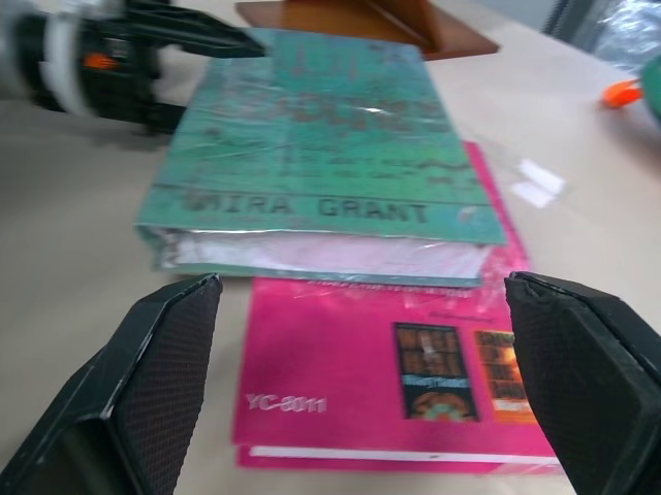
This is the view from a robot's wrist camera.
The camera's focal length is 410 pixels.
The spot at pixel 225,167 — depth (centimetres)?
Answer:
roughly 19.9 centimetres
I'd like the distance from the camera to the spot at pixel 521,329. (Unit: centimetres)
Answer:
roughly 9.1 centimetres
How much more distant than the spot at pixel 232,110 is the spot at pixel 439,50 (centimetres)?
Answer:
roughly 22.5 centimetres
